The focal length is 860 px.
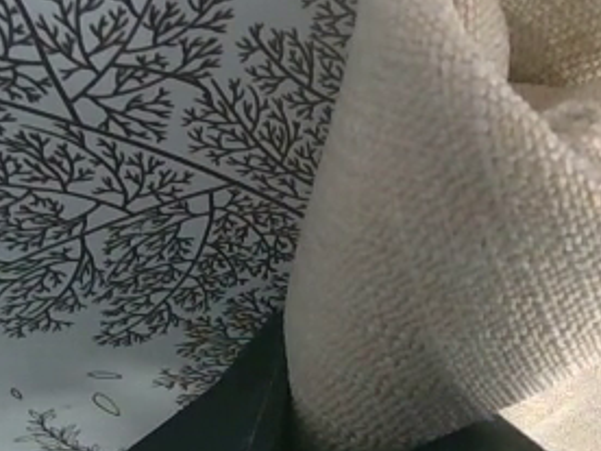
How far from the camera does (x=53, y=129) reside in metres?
0.105

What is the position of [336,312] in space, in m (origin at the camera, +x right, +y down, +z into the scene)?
(0.004, 0.010, 0.101)

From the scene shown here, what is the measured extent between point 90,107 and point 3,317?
0.138 ft

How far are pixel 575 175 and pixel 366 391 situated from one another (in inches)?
1.44

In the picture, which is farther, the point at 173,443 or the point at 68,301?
the point at 68,301

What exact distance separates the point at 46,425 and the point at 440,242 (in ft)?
0.313

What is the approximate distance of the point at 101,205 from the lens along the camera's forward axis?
116 millimetres

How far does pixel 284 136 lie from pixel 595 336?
0.158 ft

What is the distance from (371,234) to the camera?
3.70 inches

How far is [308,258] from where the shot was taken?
10.6 centimetres

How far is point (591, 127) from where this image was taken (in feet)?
0.336

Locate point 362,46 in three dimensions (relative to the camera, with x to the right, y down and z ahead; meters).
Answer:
(0.007, -0.019, 0.090)

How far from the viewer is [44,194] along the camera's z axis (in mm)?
112

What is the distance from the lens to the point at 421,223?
0.089m

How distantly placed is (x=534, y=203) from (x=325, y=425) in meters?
0.042

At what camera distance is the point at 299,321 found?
108mm

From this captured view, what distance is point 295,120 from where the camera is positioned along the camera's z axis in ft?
0.372

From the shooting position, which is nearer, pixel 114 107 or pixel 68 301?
pixel 114 107

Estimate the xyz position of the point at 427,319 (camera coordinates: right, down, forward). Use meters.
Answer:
(0.014, 0.010, 0.093)
